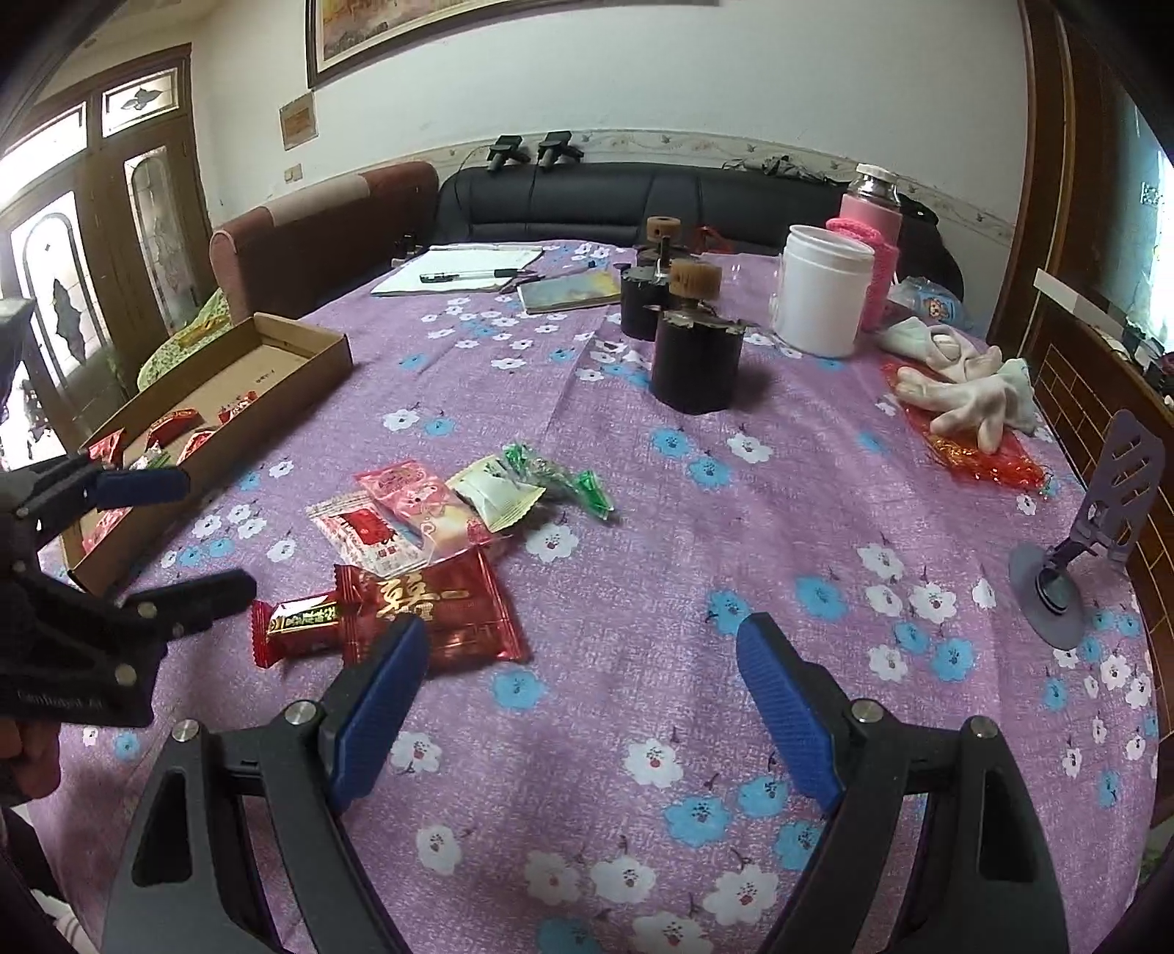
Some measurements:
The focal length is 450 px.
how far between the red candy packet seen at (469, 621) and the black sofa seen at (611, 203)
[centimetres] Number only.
142.3
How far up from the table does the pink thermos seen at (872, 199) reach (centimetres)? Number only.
17.8
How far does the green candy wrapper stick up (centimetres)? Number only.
1.8
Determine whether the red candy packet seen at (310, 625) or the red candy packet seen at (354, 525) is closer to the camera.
red candy packet seen at (310, 625)
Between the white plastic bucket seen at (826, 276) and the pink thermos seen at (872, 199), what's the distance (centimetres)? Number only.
14.1
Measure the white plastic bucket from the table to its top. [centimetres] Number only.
10.2
